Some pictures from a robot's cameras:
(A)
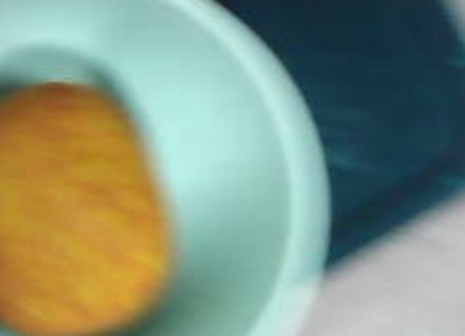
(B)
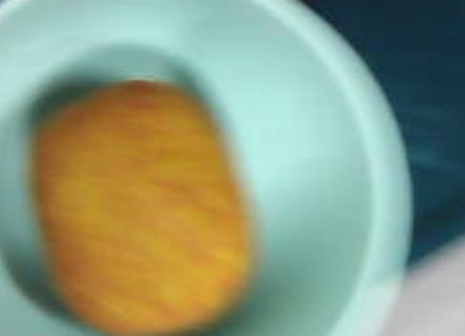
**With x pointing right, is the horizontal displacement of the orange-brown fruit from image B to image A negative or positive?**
Negative

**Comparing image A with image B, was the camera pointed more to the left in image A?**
No

